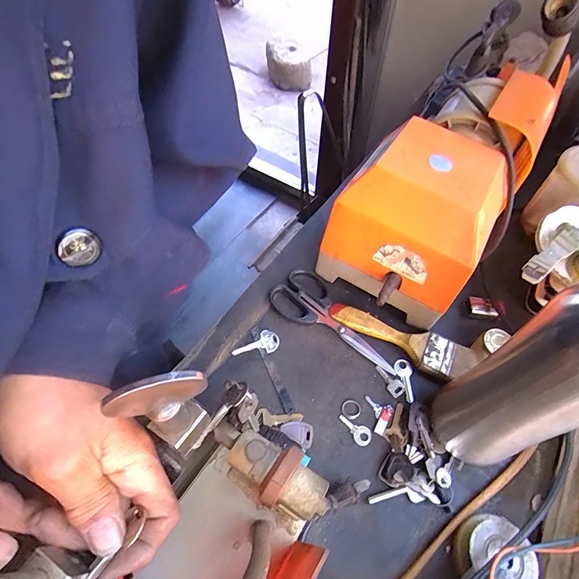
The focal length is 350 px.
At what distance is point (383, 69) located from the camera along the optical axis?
3.099ft

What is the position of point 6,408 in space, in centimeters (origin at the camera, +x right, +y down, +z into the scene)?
(-14.1, 6.0, 18.3)

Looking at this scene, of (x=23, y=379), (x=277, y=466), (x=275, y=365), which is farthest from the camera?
(x=275, y=365)

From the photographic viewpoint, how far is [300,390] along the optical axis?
0.373 metres

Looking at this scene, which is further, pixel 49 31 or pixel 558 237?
pixel 558 237

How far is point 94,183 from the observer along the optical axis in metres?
0.173

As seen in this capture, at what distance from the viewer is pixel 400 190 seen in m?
0.332

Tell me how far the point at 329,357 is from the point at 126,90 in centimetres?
30.9

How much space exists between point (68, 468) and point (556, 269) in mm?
478

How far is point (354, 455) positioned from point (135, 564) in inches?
8.24

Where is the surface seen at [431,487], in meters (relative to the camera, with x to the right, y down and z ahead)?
(0.135, 0.189, 0.319)

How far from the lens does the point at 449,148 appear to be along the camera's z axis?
0.365 metres

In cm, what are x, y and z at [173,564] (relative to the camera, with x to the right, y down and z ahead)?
(-8.6, 20.4, 25.6)

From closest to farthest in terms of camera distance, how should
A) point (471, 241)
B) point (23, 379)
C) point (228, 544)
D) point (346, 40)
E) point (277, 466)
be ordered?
point (23, 379), point (277, 466), point (228, 544), point (471, 241), point (346, 40)

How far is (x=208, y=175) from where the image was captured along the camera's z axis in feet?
0.993

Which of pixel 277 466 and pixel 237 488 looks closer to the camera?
pixel 277 466

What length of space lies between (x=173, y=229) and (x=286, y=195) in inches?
52.50

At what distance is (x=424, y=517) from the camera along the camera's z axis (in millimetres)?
311

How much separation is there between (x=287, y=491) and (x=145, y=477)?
85 millimetres

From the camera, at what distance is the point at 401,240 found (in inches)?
13.55

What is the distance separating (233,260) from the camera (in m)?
1.409

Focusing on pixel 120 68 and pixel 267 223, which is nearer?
pixel 120 68

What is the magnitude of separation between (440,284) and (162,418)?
286 millimetres
